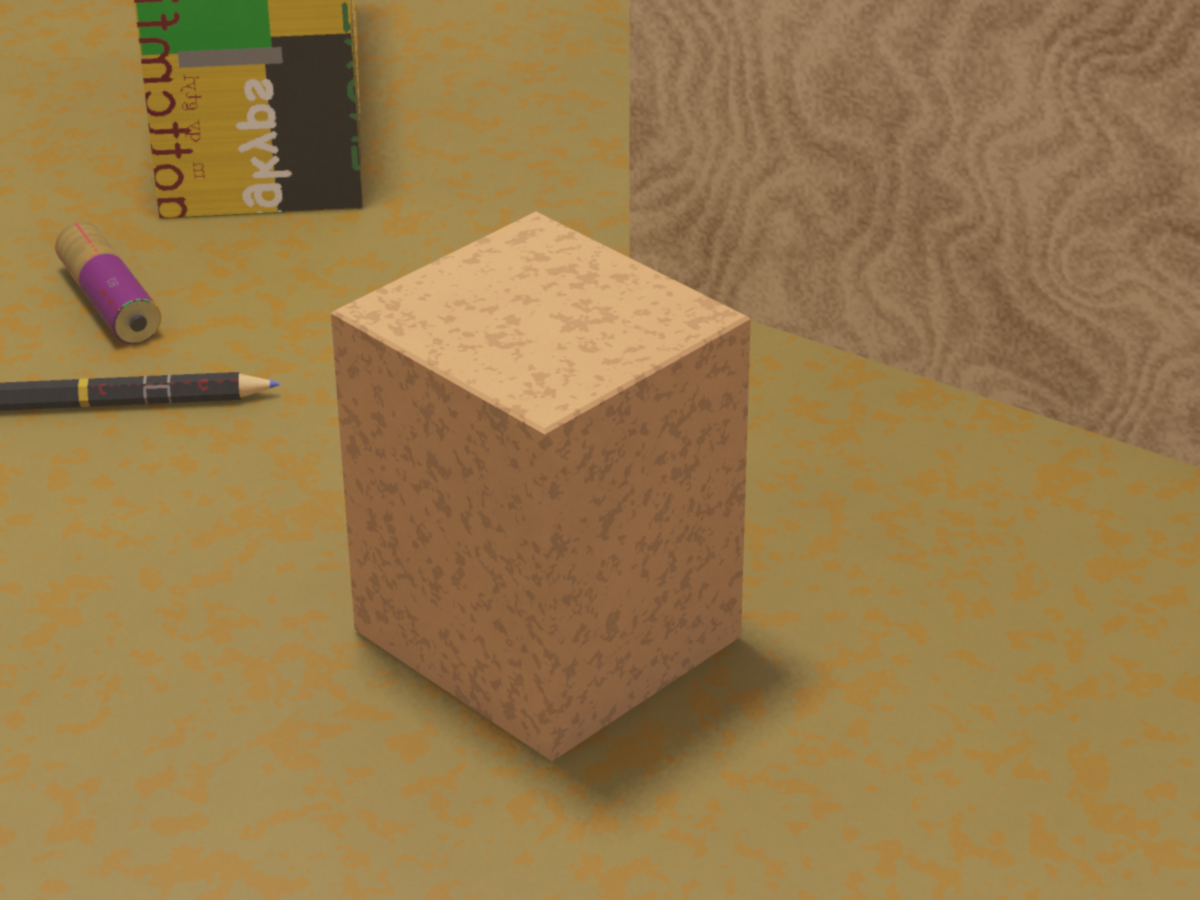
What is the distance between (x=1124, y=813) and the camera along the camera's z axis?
58.3 centimetres

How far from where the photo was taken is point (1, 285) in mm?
771

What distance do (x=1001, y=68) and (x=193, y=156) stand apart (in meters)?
0.255

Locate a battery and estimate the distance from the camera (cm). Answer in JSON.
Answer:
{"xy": [108, 283], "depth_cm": 74.5}

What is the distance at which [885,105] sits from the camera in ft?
2.267

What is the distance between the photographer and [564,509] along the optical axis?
562 millimetres

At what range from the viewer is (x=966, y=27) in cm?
66.6

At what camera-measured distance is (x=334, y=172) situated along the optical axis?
798 mm

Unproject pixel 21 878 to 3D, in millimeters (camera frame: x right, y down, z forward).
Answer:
(-124, 92, 568)

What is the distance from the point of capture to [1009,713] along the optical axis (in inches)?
24.06

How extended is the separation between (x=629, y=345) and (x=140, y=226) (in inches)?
10.71

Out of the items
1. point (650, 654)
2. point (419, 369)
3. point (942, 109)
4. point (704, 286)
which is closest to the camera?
point (419, 369)

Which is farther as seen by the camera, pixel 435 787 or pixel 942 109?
pixel 942 109

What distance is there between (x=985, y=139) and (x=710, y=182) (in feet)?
0.292

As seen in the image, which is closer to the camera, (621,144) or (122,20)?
(621,144)

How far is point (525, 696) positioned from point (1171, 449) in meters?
0.202

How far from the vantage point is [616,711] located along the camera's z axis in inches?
23.93

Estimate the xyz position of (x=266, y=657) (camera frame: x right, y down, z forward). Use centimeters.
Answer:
(-7.9, 4.9, 63.0)
